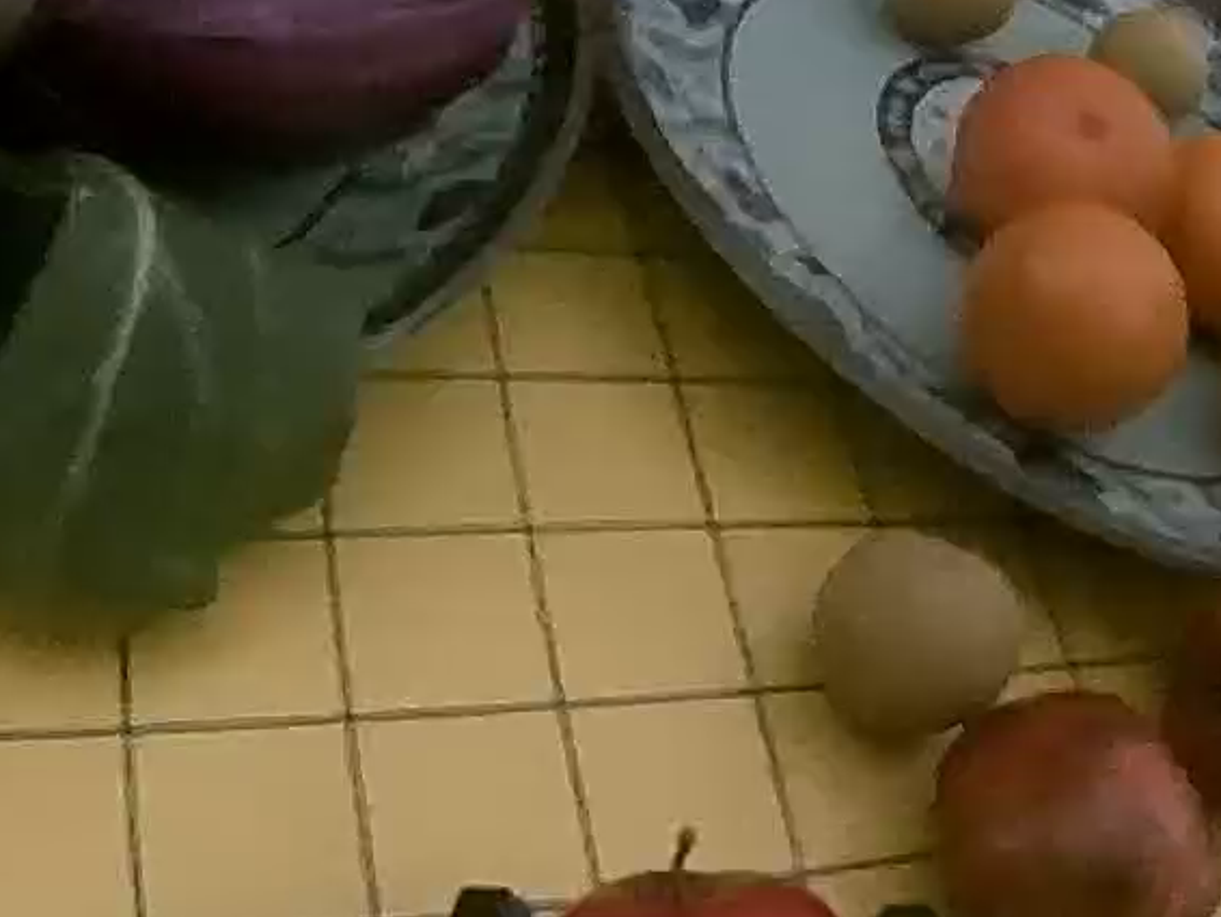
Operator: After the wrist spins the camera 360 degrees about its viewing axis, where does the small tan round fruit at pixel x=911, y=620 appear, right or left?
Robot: right
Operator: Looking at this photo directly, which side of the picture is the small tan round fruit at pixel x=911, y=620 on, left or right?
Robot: right
